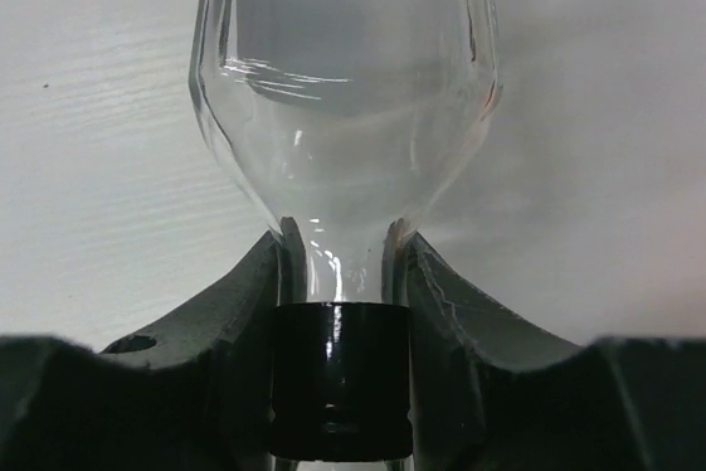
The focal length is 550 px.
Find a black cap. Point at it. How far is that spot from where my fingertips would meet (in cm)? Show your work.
Where the fingertips would meet: at (343, 239), depth ≈ 15.0 cm
Black cap: at (339, 389), depth ≈ 10.1 cm
Forward = object depth − fingertip depth = 10.1 − 15.0 = -4.9 cm
Right of the fingertips ≈ 0.0 cm
Down from the fingertips ≈ 2.3 cm
Total distance = √(forward² + right² + down²) = √((-4.9)² + 0.0² + 2.3²) = 5.4 cm
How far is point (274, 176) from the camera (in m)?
0.139
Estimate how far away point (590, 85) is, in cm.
21.4
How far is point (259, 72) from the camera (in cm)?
14.3
